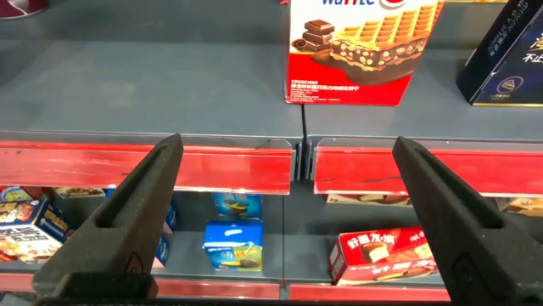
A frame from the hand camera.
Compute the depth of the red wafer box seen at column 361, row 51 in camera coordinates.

7.9 in.

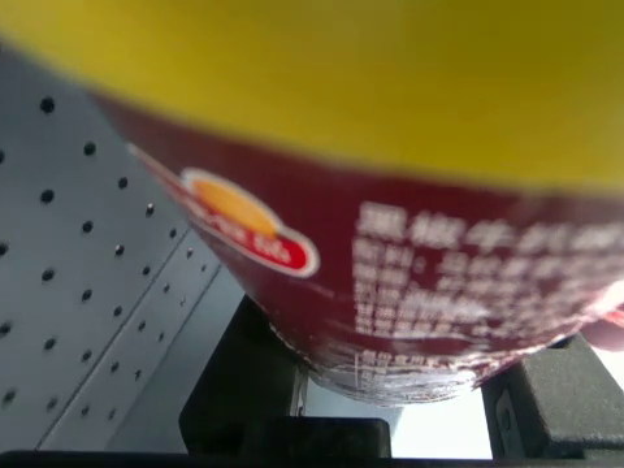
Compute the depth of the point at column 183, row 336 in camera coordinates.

11.2 in.

